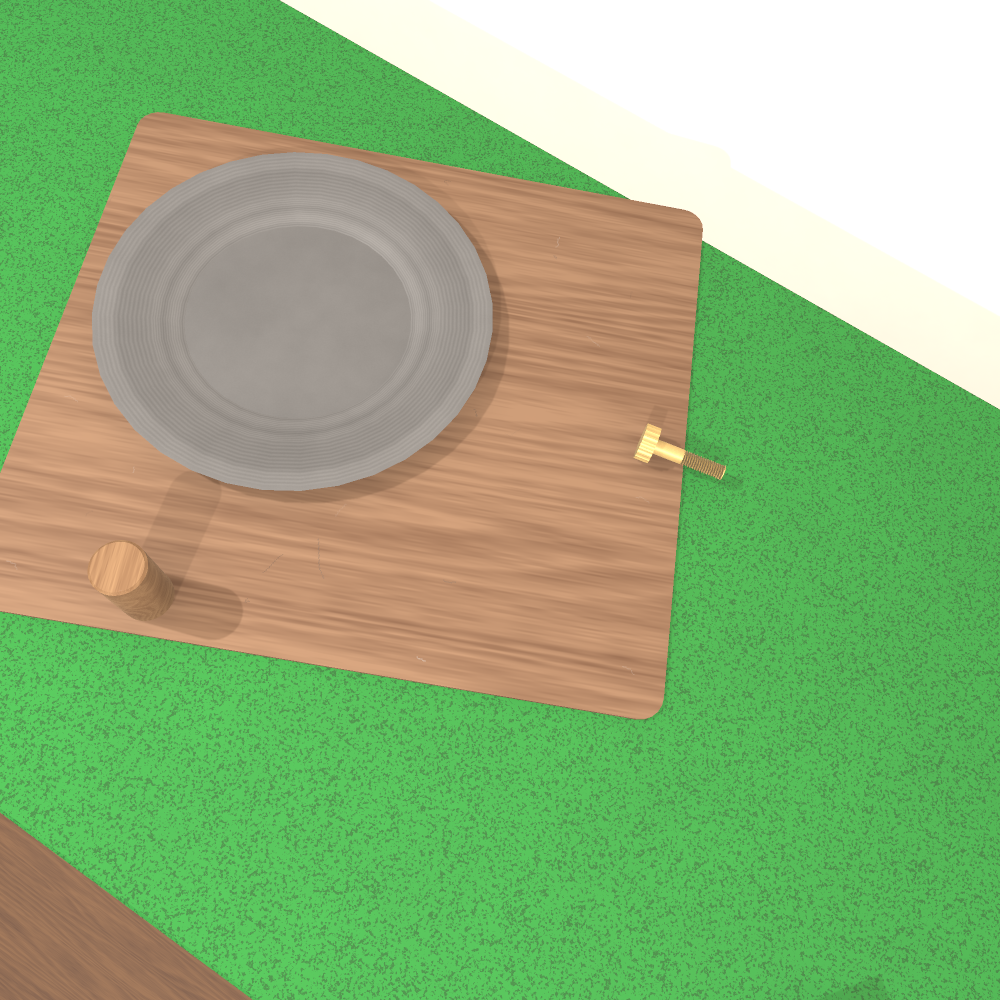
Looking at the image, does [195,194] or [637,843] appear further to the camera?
[195,194]

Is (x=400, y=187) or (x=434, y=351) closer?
(x=434, y=351)

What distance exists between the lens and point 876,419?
61.1cm

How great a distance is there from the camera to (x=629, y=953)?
47.8cm

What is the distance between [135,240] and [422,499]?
0.259 m

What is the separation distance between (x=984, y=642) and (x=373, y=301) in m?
0.450

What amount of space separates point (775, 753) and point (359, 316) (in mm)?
379

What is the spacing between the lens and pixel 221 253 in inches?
23.76

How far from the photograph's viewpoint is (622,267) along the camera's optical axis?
0.634m

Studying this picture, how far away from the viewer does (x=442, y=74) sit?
41.25 inches

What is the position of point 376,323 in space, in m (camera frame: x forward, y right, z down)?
(0.595, -0.082, -0.118)

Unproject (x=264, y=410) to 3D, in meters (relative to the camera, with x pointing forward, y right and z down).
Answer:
(0.565, -0.149, -0.057)

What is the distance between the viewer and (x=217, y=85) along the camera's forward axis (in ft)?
2.176

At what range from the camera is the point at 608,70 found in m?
0.910

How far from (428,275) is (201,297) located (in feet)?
0.494

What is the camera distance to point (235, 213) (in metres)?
0.610
